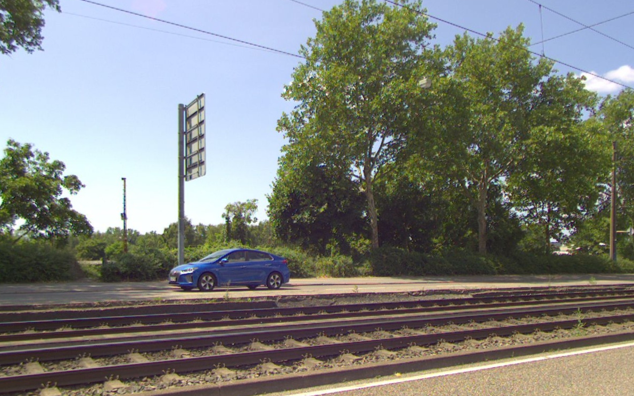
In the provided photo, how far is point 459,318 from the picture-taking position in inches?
447

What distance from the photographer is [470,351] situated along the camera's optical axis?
23.5 feet

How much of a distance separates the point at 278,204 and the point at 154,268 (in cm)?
1126

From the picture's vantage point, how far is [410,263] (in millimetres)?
32607

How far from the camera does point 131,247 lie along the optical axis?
24.1 m

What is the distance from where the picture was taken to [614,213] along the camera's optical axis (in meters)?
52.0

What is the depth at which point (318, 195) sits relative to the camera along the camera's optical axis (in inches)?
1256

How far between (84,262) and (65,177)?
6.33m

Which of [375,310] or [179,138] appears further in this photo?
[179,138]

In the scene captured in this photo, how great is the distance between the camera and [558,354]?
7.58m

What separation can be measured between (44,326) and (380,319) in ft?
19.8

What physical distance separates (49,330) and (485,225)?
114ft

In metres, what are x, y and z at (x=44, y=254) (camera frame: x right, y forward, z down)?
(-11.19, 20.57, 2.21)

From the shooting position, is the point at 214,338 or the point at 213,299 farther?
the point at 213,299

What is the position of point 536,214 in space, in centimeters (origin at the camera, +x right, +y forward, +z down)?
(1859, 4643, 145)

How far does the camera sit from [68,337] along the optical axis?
729 cm

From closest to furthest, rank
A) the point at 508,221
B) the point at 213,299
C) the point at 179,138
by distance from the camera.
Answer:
1. the point at 213,299
2. the point at 179,138
3. the point at 508,221

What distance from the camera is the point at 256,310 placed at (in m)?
11.9

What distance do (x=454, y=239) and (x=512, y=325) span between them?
31708 mm

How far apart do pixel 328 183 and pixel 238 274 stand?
1470 centimetres

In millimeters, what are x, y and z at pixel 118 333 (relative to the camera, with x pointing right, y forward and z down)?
(-3088, 7801, 2028)

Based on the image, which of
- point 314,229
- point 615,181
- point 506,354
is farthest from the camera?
point 615,181
